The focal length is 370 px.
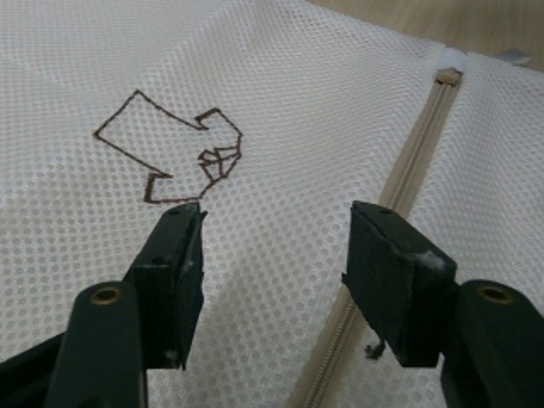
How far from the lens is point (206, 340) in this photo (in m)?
0.128

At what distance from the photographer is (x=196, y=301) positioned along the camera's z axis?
8.7 centimetres

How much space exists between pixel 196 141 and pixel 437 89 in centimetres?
14.1

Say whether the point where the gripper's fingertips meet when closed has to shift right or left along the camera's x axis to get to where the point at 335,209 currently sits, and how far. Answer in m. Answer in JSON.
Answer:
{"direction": "right", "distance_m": 0.025}

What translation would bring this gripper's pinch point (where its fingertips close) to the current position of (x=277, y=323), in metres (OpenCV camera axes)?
(0.000, 0.036, 0.021)

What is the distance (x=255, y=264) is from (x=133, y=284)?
0.264 ft

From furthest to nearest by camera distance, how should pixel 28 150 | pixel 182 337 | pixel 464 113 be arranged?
pixel 464 113 → pixel 28 150 → pixel 182 337

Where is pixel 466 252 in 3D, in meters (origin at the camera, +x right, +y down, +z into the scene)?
(0.080, 0.020, 0.158)

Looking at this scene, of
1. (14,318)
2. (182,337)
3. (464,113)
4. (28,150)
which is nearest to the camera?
(182,337)

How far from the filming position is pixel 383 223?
89mm

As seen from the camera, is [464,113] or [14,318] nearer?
[14,318]

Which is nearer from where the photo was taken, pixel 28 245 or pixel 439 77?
pixel 28 245

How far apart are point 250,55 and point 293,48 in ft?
0.094

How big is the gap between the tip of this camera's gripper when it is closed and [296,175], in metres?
0.063

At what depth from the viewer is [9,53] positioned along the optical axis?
195mm

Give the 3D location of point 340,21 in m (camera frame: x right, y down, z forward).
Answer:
(0.045, -0.120, 0.245)

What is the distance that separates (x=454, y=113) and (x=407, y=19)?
0.365 ft

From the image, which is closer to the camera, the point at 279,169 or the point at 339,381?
the point at 339,381

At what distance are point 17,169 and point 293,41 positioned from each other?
171 mm

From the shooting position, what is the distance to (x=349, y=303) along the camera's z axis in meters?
0.144

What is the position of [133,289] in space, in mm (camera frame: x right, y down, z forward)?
(-26, 16, 67)

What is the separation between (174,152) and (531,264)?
16.4cm

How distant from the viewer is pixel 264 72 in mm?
213

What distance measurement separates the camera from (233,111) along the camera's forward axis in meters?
0.192

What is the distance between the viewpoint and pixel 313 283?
14.5cm

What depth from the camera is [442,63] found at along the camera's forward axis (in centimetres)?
22.8

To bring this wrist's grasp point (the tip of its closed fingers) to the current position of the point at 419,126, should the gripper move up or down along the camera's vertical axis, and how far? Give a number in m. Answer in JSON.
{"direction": "up", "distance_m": 0.048}
